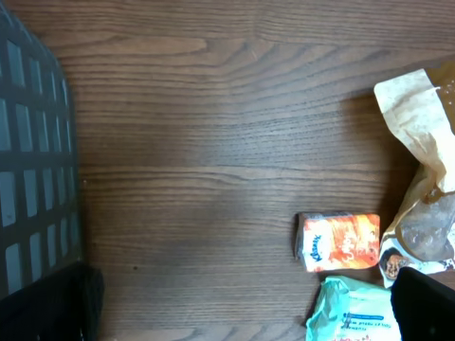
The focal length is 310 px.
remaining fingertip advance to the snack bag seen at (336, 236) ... 16 centimetres
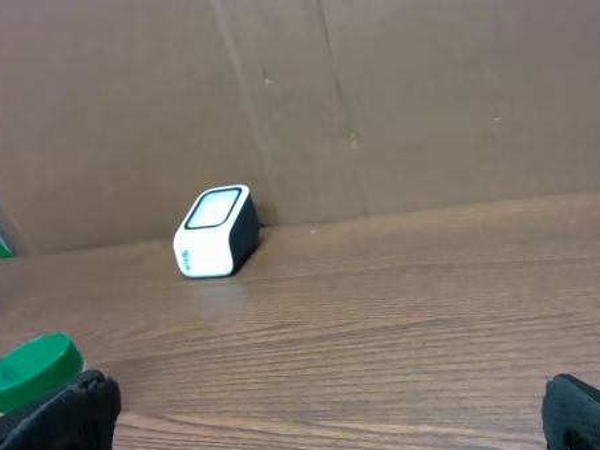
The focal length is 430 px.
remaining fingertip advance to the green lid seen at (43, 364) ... 19 centimetres
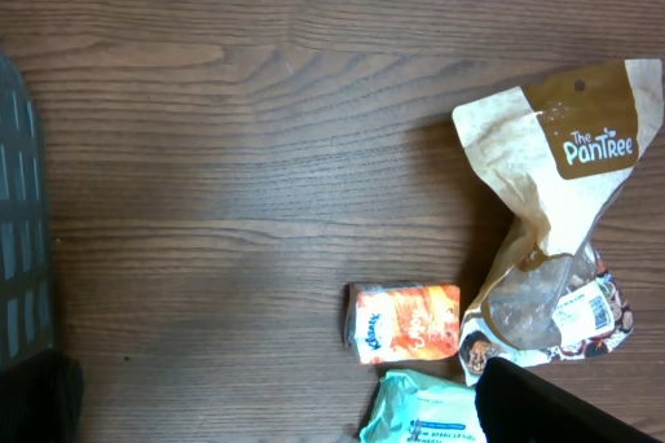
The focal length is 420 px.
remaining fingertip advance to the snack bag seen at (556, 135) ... 18 centimetres
